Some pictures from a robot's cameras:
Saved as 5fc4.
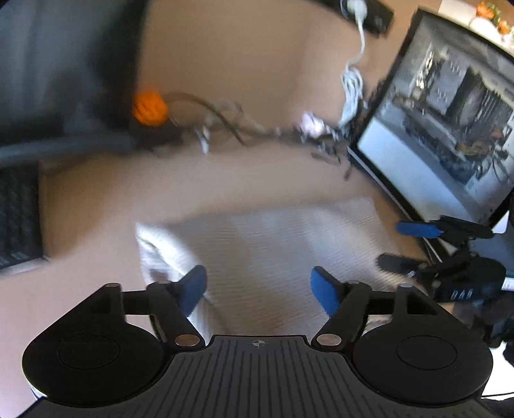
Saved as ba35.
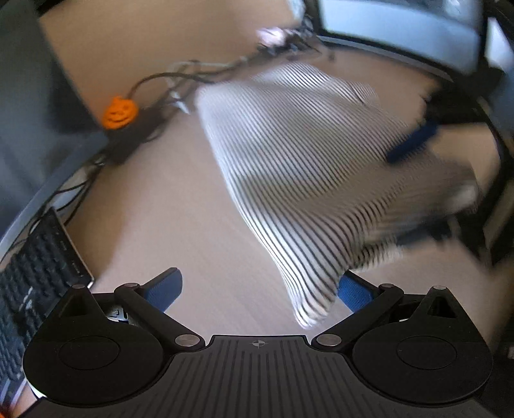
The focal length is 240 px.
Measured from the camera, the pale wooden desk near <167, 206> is 10 inches away.
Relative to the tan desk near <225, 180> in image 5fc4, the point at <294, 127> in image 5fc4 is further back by 6 inches.
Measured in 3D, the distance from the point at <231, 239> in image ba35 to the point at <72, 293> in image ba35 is 6 inches.
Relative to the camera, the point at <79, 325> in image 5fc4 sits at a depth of 2 inches.
